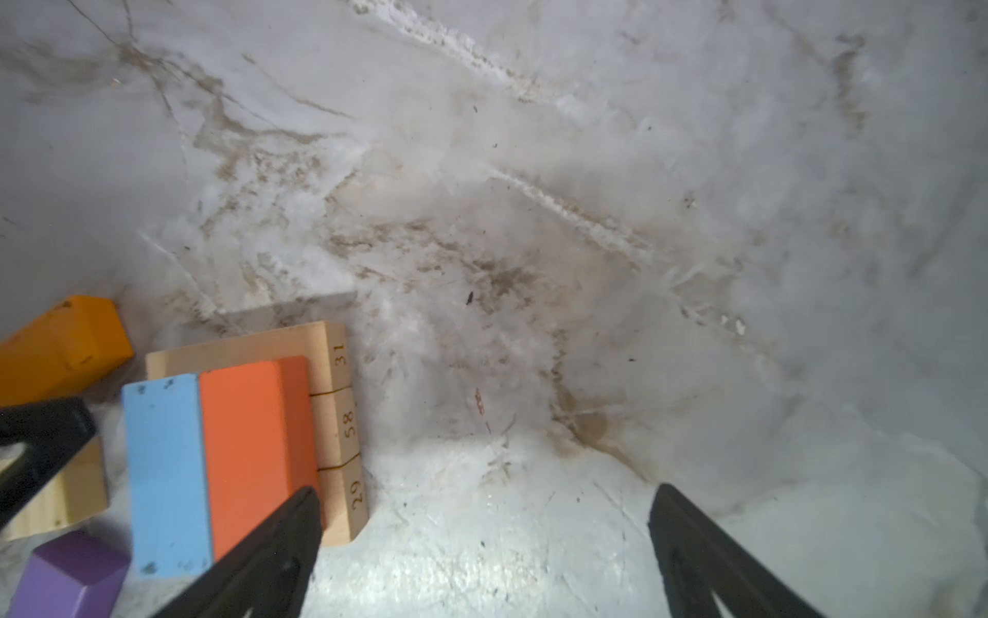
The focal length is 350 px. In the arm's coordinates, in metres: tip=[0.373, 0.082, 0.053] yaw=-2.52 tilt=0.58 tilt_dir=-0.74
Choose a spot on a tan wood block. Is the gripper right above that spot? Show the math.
Tan wood block: at (334, 408)
Going straight down, the gripper lands at: (496, 458)
Gap right in the image ≈ -0.057 m
Gap up in the image ≈ 0.019 m
Image right, in the arm's axes = (cos(yaw), sin(yaw)) = (cos(-2.52), sin(-2.52)) = (-0.813, -0.582)
Image up, in the arm's axes = (-sin(yaw), cos(yaw)) = (0.582, -0.813)
Move = gap right * image right + gap up * image up = -0.057 * (-0.813, -0.582) + 0.019 * (0.582, -0.813) = (0.057, 0.018) m
Goal = tip + move = (0.373, 0.082) + (0.057, 0.018) = (0.430, 0.100) m
Length of the move = sqrt(0.057^2 + 0.018^2) = 0.060 m
Lined up (within 0.02 m)? 0.060 >= 0.02, so no
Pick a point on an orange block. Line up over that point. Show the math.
Orange block: at (259, 430)
Going straight down, the gripper lands at: (496, 458)
Gap right in the image ≈ -0.073 m
Gap up in the image ≈ 0.015 m
Image right, in the arm's axes = (cos(yaw), sin(yaw)) = (cos(-2.52), sin(-2.52)) = (-0.813, -0.582)
Image up, in the arm's axes = (-sin(yaw), cos(yaw)) = (0.582, -0.813)
Move = gap right * image right + gap up * image up = -0.073 * (-0.813, -0.582) + 0.015 * (0.582, -0.813) = (0.068, 0.030) m
Goal = tip + move = (0.373, 0.082) + (0.068, 0.030) = (0.441, 0.112) m
Length of the move = sqrt(0.068^2 + 0.030^2) = 0.074 m
Lined up to begin with (within 0.02 m)? 0.074 >= 0.02, so no
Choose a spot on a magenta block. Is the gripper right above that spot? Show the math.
Magenta block: at (77, 554)
Going straight down, the gripper lands at: (496, 458)
Gap right in the image ≈ -0.171 m
Gap up in the image ≈ -0.039 m
Image right, in the arm's axes = (cos(yaw), sin(yaw)) = (cos(-2.52), sin(-2.52)) = (-0.813, -0.582)
Image up, in the arm's axes = (-sin(yaw), cos(yaw)) = (0.582, -0.813)
Move = gap right * image right + gap up * image up = -0.171 * (-0.813, -0.582) + (-0.039) * (0.582, -0.813) = (0.116, 0.131) m
Goal = tip + move = (0.373, 0.082) + (0.116, 0.131) = (0.489, 0.213) m
Length of the move = sqrt(0.116^2 + 0.131^2) = 0.175 m
Lined up (within 0.02 m)? 0.175 >= 0.02, so no
